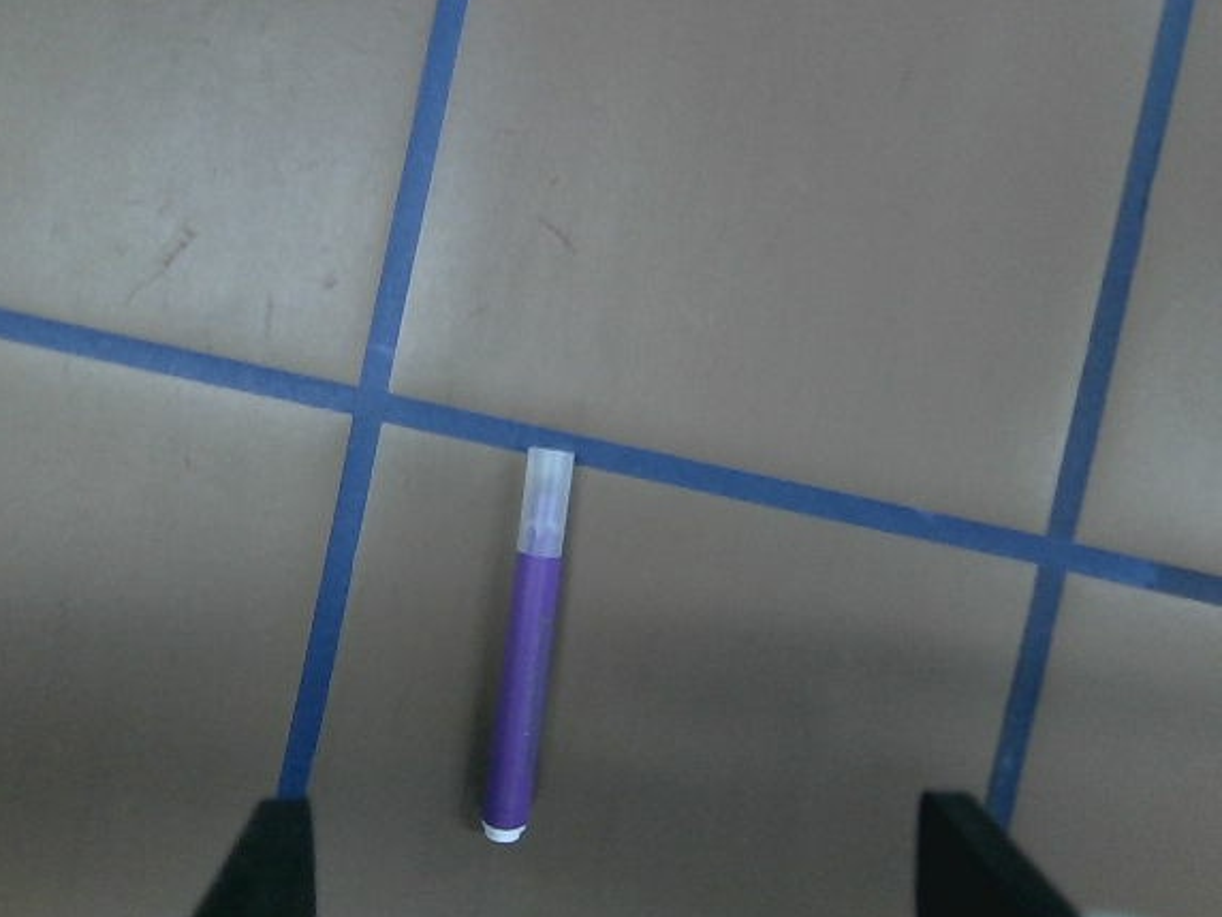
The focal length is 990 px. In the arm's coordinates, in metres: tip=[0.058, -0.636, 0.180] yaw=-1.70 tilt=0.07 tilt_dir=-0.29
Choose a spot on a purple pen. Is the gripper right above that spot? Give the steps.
Purple pen: pixel (507, 802)
Going straight down, the gripper lands at: (575, 595)
Error right in the image ≈ -0.024 m
Error up in the image ≈ -0.067 m
Image right, in the arm's axes = (cos(yaw), sin(yaw)) = (cos(-1.70), sin(-1.70)) = (-0.129, -0.992)
Image up, in the arm's axes = (-sin(yaw), cos(yaw)) = (0.992, -0.129)
Move = error right · image right + error up · image up = -0.024 · (-0.129, -0.992) + (-0.067) · (0.992, -0.129) = (-0.063, 0.032) m
New position = tip + move = (0.058, -0.636) + (-0.063, 0.032) = (-0.005, -0.604) m
Distance to move = √((-0.063)² + 0.032²) = 0.071 m
Lined up (within 0.02 m)? 0.071 ≥ 0.02, so no
